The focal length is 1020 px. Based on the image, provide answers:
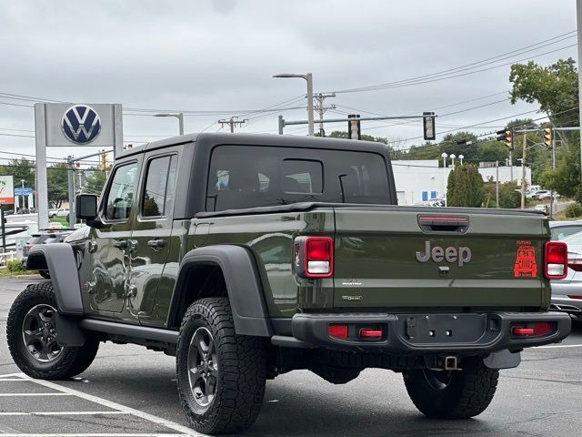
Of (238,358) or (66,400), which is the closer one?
(238,358)

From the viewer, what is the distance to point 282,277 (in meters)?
6.28

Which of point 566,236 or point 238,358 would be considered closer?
point 238,358

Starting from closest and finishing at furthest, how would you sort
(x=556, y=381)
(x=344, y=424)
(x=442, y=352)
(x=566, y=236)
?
1. (x=442, y=352)
2. (x=344, y=424)
3. (x=556, y=381)
4. (x=566, y=236)

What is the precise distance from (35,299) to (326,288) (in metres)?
4.32

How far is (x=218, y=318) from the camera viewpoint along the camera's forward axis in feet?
22.1

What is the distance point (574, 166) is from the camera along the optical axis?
6228 centimetres

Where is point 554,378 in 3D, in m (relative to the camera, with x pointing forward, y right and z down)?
(9.81, 2.53, 1.54)

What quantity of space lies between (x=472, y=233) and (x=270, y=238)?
1.31m

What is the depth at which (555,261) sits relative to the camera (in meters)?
6.92

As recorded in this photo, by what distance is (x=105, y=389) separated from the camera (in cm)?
914

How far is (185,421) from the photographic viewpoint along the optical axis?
24.3 ft

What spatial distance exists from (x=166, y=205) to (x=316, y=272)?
223 centimetres

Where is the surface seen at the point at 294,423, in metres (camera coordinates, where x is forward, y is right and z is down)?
(7.50, 0.02, 1.51)

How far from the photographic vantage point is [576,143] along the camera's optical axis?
210ft

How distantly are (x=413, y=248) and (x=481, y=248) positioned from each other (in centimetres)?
53

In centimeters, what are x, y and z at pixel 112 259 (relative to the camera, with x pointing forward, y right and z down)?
(859, -151, 34)

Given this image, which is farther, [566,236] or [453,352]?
[566,236]

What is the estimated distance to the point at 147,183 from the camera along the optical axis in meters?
8.32

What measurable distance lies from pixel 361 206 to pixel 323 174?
6.51ft

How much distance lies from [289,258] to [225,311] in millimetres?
818

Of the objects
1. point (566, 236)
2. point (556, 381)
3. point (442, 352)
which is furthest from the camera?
point (566, 236)

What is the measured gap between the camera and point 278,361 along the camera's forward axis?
22.6ft
